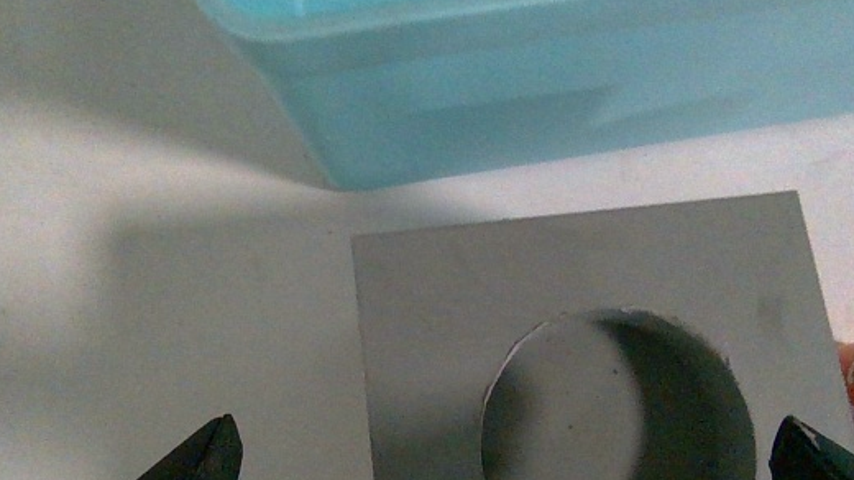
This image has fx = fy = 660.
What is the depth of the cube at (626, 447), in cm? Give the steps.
Physical span ≈ 8.9 cm
Edges: (373, 471), (853, 427)
Span in pixels = √((853 − 373)² + (471 − 427)²) = 482 px
Depth = focal length × physical span ÷ span in pixels = 660 × 8.9 ÷ 482 = 12.2 cm
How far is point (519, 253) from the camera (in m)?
0.124
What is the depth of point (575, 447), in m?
0.130
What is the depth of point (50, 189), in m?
0.207
